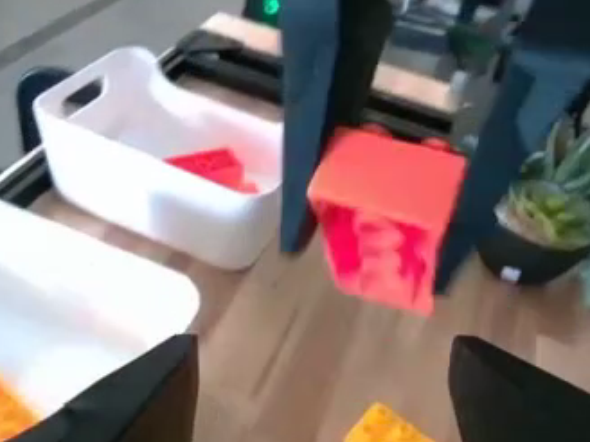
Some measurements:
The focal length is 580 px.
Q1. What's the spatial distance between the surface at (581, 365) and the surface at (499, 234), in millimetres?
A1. Roughly 117 millimetres in a straight line.

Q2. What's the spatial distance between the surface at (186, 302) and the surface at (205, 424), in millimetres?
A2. Roughly 85 millimetres in a straight line.

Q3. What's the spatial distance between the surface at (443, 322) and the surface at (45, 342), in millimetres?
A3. Roughly 287 millimetres in a straight line.

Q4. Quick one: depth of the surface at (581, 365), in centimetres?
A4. It's about 43.9 centimetres away.

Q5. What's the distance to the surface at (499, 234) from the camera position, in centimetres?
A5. The depth is 47.0 centimetres.

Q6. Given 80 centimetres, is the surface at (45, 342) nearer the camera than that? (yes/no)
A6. Yes

